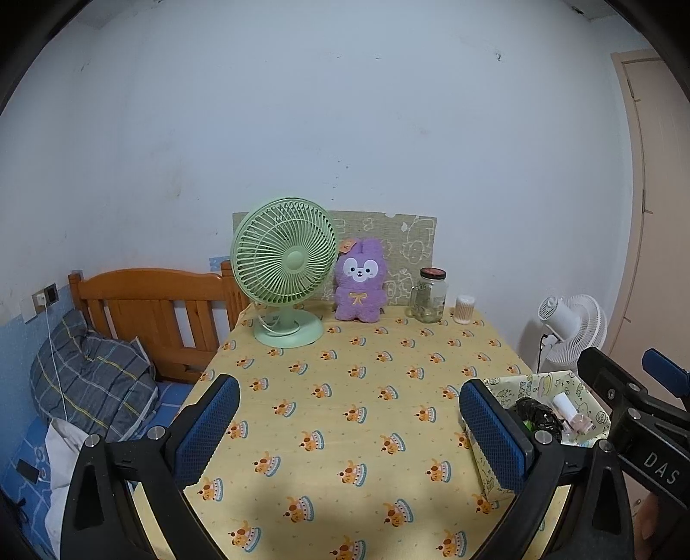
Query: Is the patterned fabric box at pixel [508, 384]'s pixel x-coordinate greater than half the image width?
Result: yes
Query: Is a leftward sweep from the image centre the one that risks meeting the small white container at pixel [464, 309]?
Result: no
